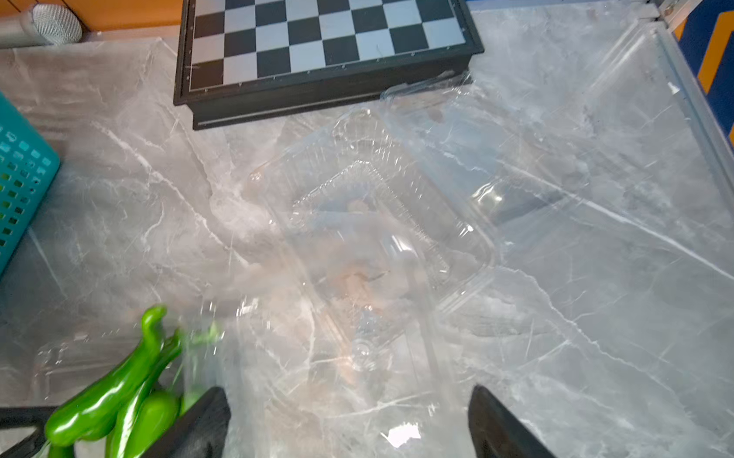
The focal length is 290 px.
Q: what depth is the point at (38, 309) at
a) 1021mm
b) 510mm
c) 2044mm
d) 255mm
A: d
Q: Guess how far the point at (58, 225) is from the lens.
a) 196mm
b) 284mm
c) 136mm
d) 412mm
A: b
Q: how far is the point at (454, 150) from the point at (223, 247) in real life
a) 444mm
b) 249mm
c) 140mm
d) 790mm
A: b
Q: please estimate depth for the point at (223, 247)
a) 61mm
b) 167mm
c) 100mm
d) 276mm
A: d
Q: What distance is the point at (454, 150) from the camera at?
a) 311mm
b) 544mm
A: a
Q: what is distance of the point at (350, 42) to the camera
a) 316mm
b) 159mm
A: a
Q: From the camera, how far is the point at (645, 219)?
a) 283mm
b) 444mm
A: a
